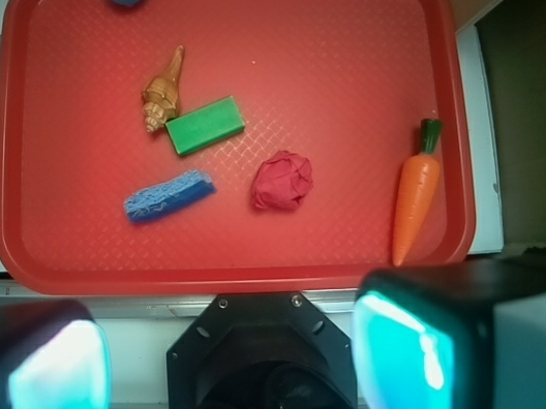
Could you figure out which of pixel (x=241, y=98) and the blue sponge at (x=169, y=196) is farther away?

pixel (x=241, y=98)

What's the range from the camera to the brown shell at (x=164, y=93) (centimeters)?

26.4 centimeters

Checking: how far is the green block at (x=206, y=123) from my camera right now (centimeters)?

28.0 centimeters

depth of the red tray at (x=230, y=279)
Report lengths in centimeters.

27.5 centimeters

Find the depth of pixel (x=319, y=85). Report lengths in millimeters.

309 millimeters

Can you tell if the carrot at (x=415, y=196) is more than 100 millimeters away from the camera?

yes

